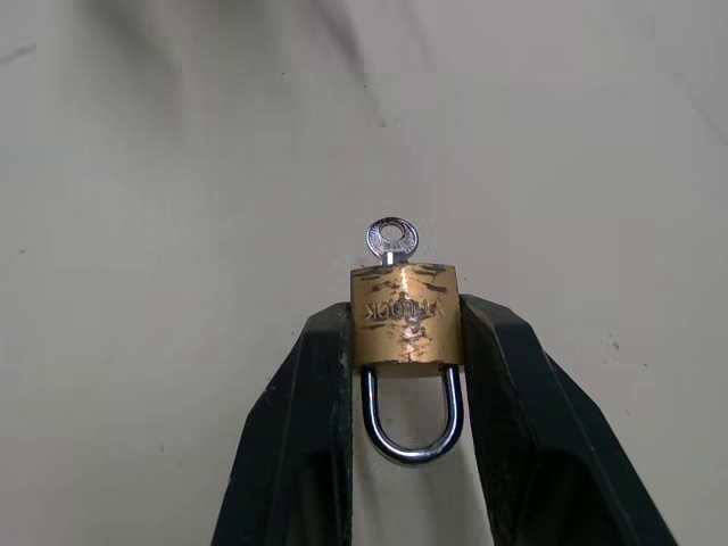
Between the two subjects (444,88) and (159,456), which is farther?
(444,88)

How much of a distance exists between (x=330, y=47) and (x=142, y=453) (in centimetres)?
15.7

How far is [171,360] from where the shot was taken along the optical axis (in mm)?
109

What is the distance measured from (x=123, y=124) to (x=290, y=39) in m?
0.074

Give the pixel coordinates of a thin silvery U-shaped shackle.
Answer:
[414, 419]

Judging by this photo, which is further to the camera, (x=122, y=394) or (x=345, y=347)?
(x=122, y=394)

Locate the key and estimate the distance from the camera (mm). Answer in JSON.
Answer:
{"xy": [391, 240], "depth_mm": 111}

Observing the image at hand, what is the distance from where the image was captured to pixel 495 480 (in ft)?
0.236

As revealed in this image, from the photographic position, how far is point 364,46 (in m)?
0.183

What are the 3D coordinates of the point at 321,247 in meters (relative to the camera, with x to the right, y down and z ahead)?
(-0.011, -0.008, 0.134)

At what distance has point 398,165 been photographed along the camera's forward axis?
0.159m

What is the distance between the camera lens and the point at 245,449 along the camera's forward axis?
0.062 metres

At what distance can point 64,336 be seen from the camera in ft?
0.346

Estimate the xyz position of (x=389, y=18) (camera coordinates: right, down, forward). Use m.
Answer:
(0.014, -0.112, 0.195)

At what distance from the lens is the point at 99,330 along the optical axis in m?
0.108

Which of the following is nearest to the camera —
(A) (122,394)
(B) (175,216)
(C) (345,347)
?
(C) (345,347)

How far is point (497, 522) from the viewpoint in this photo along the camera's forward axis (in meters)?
0.072

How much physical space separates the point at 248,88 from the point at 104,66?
0.150ft

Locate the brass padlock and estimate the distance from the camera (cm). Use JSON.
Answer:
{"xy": [405, 316], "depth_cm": 9.1}

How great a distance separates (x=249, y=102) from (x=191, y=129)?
0.023 m
